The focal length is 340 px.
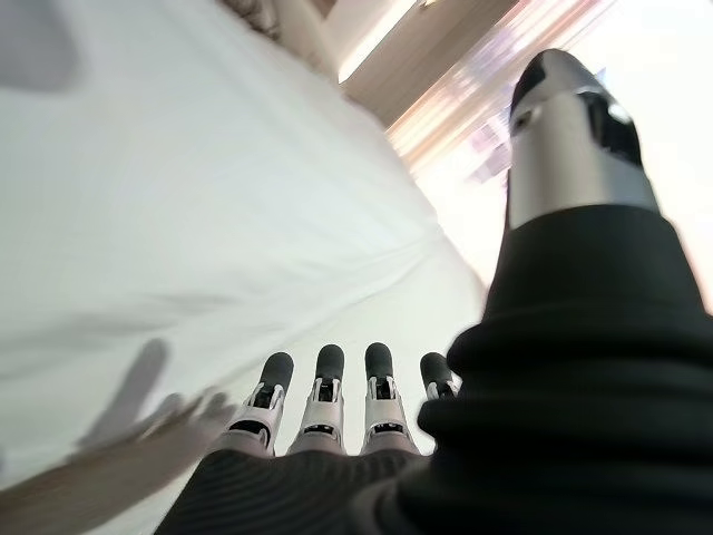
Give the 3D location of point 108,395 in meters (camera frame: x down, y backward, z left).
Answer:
(0.062, -0.174, 0.121)

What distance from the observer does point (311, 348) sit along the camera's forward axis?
280 millimetres

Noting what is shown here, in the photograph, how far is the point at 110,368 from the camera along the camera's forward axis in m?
0.18

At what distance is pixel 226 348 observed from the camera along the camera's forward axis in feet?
0.75

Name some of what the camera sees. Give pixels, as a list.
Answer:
- smooth sheet [168, 223]

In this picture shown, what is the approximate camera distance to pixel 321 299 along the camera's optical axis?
0.32m

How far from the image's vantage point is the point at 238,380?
0.22 metres

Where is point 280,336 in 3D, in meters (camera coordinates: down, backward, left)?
(0.049, -0.263, 0.053)

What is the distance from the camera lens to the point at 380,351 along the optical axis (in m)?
0.14

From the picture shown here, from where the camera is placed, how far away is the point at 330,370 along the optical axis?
12.3cm

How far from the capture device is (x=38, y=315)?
6.75 inches
